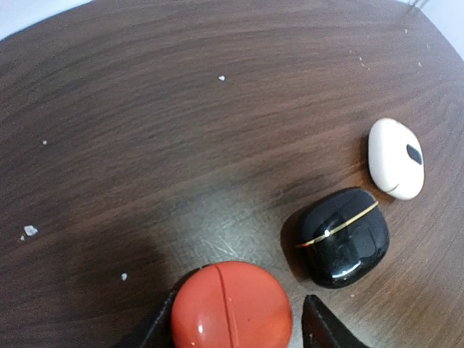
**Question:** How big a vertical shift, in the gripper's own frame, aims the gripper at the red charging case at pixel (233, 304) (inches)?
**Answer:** Nudge it 0.6 inches up.

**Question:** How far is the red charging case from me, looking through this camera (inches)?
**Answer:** It's 3.1 inches away.

